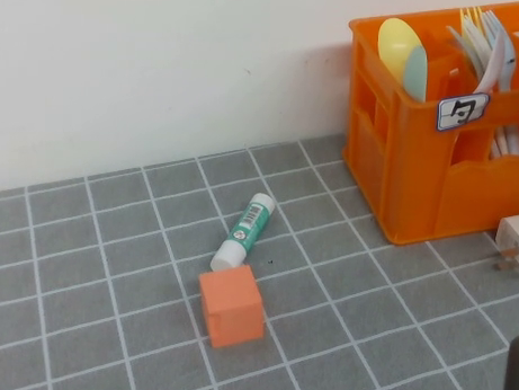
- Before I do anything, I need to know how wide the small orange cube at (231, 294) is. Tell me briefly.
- Probably around 3.9 centimetres.
